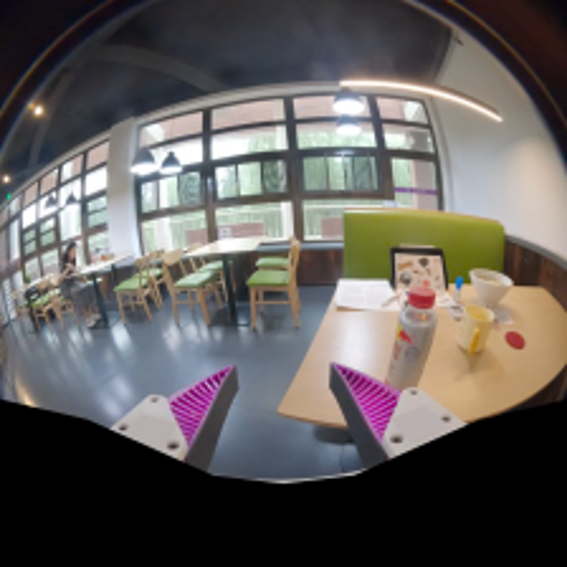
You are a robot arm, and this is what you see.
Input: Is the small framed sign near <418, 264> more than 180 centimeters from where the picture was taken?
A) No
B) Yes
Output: A
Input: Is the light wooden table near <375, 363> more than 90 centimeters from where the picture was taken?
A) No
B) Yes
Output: A
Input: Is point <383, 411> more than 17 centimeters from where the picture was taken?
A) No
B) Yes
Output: A
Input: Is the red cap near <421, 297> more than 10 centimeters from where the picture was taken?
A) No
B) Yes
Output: B
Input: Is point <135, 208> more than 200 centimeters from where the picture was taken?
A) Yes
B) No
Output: A
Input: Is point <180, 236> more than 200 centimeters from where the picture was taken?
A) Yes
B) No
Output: A
